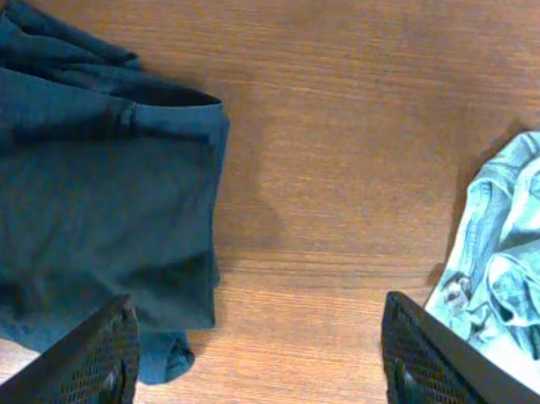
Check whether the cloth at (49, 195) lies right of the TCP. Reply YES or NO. NO.
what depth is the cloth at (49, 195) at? I'd estimate 318 millimetres.
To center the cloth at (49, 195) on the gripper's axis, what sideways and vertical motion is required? The gripper should go 154 millimetres to the left and 91 millimetres down.
